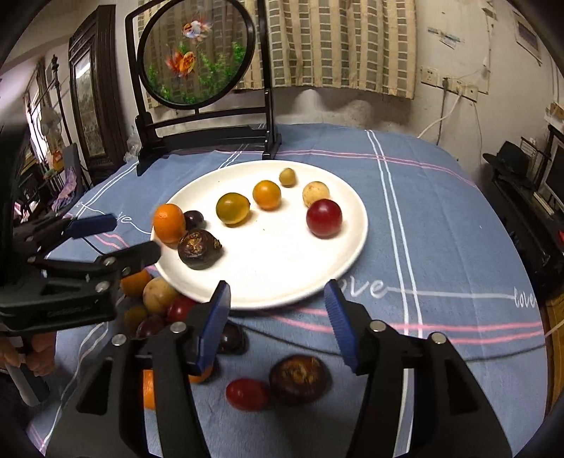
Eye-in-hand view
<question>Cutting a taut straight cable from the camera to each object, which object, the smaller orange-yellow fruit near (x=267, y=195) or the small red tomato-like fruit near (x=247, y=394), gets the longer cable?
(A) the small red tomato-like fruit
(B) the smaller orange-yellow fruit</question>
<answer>(B) the smaller orange-yellow fruit</answer>
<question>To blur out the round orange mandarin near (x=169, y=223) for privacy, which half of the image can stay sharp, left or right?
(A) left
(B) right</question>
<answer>(B) right</answer>
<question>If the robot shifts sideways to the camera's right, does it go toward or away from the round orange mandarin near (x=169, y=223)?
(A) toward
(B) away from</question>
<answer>(B) away from</answer>
